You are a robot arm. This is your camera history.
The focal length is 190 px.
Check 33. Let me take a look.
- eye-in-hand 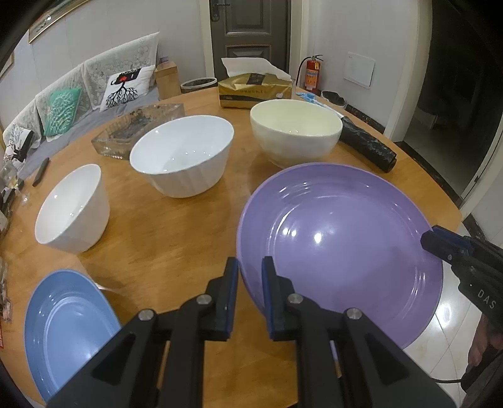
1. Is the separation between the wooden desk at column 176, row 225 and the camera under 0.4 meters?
Yes
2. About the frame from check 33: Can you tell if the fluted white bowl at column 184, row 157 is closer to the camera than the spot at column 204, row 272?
No
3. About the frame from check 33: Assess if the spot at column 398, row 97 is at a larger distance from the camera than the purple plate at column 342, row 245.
Yes
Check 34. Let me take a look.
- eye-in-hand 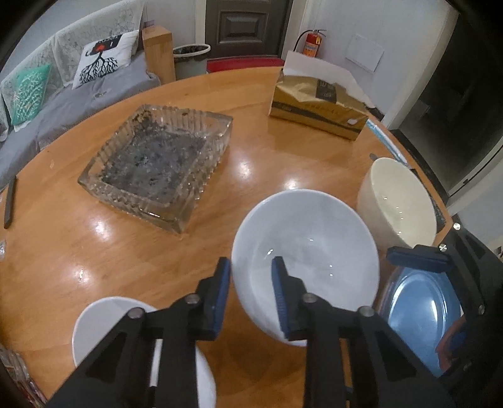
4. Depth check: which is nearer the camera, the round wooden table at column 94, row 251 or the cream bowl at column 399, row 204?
The round wooden table
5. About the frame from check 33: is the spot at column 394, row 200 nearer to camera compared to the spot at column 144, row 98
Yes
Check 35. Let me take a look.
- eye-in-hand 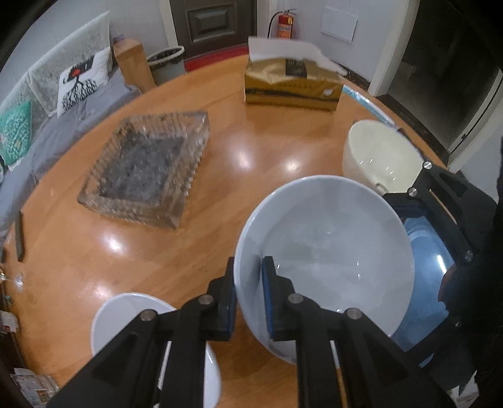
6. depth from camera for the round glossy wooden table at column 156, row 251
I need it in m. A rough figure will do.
~0.19 meters
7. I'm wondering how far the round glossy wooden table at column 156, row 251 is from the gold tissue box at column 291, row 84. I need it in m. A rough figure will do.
~0.29 meters
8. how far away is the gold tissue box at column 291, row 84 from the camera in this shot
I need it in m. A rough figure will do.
~0.24 meters
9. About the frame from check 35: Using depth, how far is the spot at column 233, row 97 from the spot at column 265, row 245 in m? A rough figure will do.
~0.28 meters
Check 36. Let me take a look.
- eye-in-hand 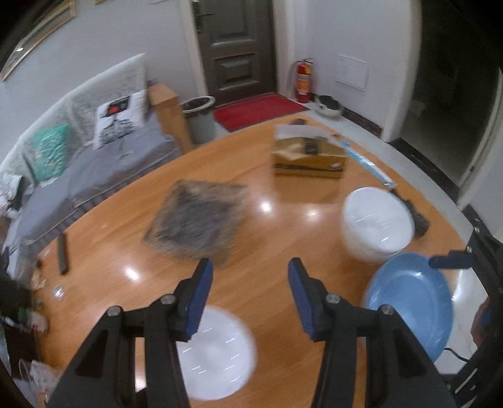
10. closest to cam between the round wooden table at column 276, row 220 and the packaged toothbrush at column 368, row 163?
The round wooden table
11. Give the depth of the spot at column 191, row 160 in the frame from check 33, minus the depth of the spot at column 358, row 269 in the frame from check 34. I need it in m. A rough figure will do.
0.10 meters
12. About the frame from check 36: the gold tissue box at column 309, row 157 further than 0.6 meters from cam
No
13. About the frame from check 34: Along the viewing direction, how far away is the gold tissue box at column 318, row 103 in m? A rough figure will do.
~0.24 meters
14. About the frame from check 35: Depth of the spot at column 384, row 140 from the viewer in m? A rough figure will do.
~0.19 meters
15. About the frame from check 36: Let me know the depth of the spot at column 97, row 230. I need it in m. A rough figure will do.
~0.36 meters
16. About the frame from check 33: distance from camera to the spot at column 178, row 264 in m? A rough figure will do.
~0.16 meters
